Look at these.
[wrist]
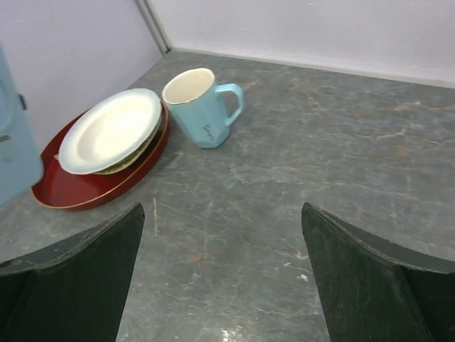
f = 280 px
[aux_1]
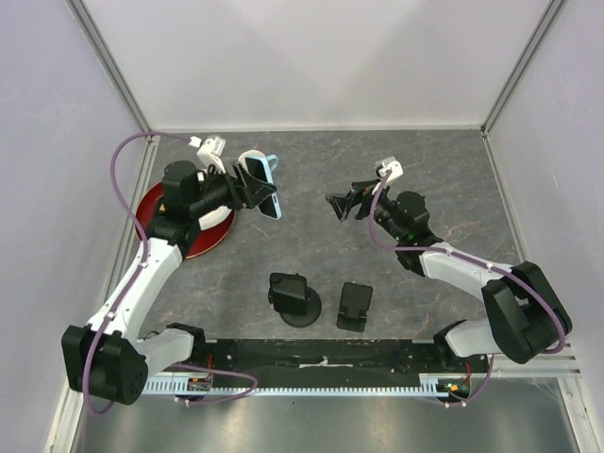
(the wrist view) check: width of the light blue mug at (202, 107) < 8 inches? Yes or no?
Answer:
yes
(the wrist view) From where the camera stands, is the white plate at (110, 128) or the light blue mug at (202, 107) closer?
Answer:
the light blue mug
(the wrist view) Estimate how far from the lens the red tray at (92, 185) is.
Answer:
19.8 inches
